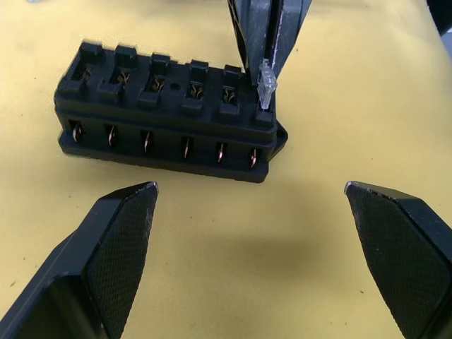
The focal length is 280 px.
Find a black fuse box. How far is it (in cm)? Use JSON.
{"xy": [152, 111], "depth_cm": 10.8}
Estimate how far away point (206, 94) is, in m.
0.12
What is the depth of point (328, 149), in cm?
14.2
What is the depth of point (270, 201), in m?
0.12
